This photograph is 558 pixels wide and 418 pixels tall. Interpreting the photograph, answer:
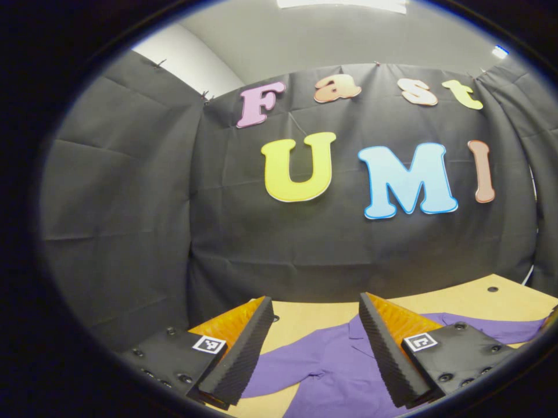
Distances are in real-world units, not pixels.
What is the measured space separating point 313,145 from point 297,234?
43.6cm

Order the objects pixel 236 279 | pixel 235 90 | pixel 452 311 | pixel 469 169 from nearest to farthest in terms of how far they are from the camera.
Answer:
pixel 452 311, pixel 469 169, pixel 236 279, pixel 235 90

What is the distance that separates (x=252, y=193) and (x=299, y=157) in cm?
27.9

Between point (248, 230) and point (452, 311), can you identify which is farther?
point (248, 230)

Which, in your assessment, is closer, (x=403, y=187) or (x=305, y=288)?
(x=403, y=187)

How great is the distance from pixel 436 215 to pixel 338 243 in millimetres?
414

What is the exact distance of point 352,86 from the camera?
2.341ft

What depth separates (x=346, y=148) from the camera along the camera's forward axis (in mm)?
695

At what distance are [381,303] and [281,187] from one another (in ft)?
2.35

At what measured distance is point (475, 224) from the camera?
434 millimetres

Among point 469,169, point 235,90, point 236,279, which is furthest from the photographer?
point 235,90

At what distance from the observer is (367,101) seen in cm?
66.6

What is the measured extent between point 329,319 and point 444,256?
1.735 feet

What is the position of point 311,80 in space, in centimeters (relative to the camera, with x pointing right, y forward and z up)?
(13.7, 81.3, 83.8)

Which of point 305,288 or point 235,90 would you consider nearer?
point 305,288

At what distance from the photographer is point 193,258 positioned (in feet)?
3.29

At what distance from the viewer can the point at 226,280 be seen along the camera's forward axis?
34.81 inches

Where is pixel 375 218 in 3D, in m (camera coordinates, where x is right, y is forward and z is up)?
(0.354, 0.622, -0.040)

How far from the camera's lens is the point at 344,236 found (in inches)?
26.23

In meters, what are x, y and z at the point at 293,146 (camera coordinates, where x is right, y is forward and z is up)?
(0.058, 0.800, 0.325)

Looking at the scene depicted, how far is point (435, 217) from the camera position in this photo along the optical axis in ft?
1.71

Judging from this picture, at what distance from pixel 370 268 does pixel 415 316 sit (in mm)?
628

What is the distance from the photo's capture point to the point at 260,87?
3.167 feet
